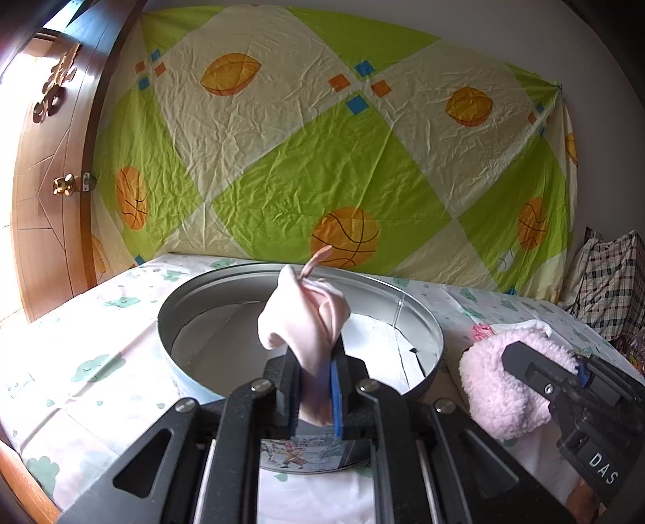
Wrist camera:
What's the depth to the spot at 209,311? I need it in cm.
about 28.5 cm
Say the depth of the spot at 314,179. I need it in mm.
about 471 mm
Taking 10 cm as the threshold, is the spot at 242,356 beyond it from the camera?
yep
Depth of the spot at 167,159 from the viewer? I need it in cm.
about 45.4 cm
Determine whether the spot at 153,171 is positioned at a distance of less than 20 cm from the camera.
nope
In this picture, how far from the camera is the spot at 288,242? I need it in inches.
about 20.7 in
